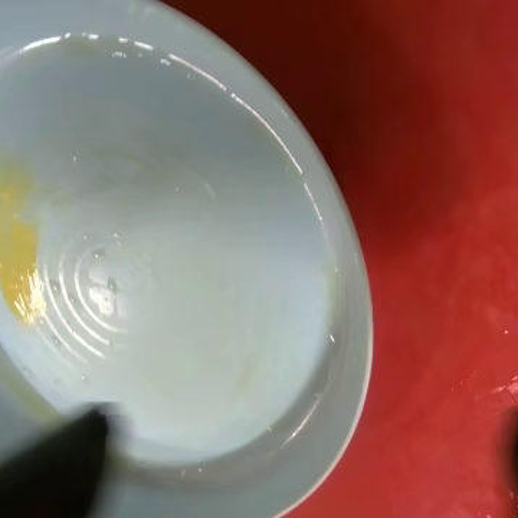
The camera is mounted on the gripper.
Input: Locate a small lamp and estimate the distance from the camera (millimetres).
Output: I can't tell, because I don't see any small lamp.
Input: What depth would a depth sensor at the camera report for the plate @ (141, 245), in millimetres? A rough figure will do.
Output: 155 millimetres
